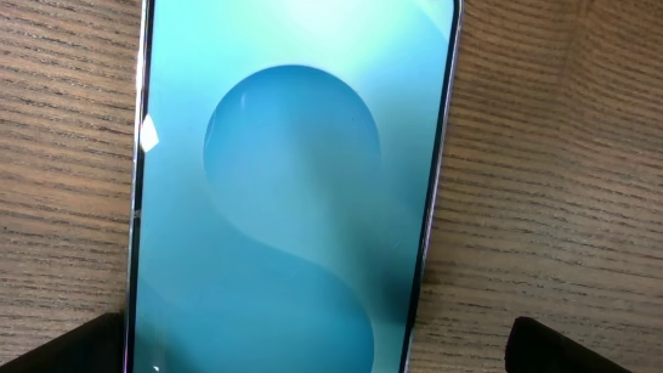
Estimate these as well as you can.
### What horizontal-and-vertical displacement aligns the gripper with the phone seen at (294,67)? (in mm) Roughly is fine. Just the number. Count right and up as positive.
-6, 59

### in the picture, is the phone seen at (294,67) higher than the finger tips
yes

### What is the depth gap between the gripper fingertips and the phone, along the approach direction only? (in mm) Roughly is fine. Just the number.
22

